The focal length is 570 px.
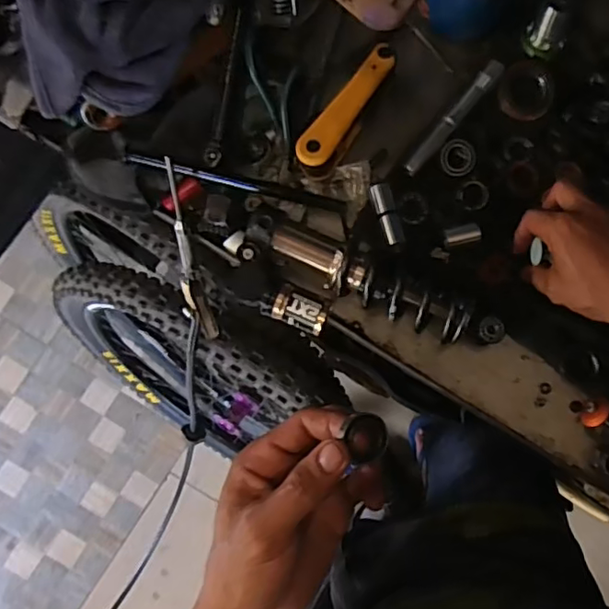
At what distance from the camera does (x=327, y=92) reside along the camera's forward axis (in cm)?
54.5

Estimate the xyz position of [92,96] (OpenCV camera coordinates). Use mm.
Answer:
(-158, -161, 502)

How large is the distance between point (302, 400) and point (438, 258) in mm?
304

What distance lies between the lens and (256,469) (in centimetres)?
33.0

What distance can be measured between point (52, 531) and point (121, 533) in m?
0.148

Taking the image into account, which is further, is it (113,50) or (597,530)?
(597,530)

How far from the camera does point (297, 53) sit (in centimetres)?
54.7

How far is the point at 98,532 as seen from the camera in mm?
1393

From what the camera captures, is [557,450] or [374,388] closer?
[557,450]

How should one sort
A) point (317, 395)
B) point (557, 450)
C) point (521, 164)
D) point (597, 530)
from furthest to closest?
point (597, 530)
point (317, 395)
point (521, 164)
point (557, 450)

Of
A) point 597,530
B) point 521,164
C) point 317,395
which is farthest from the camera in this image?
point 597,530

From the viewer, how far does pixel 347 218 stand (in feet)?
1.736

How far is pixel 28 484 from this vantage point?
4.703ft

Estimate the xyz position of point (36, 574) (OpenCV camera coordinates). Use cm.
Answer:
(-58.8, 61.7, 138.6)

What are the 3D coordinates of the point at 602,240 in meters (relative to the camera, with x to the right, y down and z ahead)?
(0.221, -0.048, 0.392)

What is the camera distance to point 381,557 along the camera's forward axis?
47.4 cm

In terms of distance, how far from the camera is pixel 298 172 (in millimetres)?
528

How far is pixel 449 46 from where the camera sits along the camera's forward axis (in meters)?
0.535

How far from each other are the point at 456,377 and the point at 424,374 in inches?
1.17

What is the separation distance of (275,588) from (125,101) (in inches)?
15.20

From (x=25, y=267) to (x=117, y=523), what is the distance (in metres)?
0.633

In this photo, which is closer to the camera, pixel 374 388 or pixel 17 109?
pixel 17 109

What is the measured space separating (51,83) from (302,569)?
420 mm
